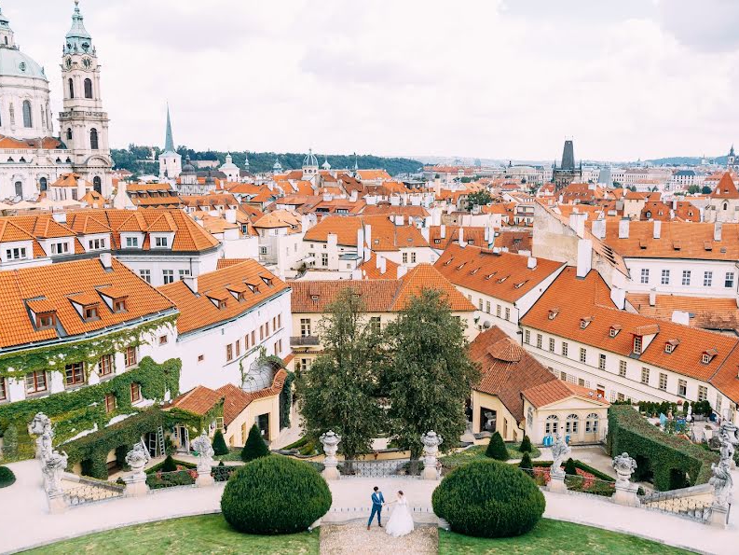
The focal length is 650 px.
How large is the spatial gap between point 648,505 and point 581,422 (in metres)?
11.5

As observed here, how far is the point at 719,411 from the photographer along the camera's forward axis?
3251 cm

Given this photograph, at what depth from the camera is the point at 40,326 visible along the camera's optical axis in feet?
87.1

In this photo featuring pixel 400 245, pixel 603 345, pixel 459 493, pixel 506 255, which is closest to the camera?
pixel 459 493

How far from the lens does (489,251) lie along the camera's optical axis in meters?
56.7

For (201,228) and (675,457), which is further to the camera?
(201,228)

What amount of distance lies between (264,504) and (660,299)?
119 ft

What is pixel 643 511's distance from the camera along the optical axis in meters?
20.9

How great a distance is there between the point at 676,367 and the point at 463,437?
12079mm

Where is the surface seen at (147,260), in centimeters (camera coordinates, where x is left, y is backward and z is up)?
(1518, -4401, 115)

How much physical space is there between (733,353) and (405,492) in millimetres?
21206

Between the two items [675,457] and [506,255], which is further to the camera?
[506,255]

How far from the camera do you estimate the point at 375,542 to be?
18612mm

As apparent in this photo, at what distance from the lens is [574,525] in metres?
19.8

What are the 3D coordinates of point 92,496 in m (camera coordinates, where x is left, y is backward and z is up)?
(9.59, -22.27, -7.59)

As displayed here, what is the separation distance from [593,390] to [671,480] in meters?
10.9

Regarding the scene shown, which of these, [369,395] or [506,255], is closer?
[369,395]

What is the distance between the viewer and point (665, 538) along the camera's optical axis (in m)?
18.9

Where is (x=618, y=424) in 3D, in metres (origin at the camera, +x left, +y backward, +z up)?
(-11.76, -30.64, -6.96)

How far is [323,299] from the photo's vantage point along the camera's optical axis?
46065mm

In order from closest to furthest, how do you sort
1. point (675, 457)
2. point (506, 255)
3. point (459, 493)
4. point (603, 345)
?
point (459, 493) < point (675, 457) < point (603, 345) < point (506, 255)

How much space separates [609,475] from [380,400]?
11.0 meters

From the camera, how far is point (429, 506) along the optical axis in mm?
21176
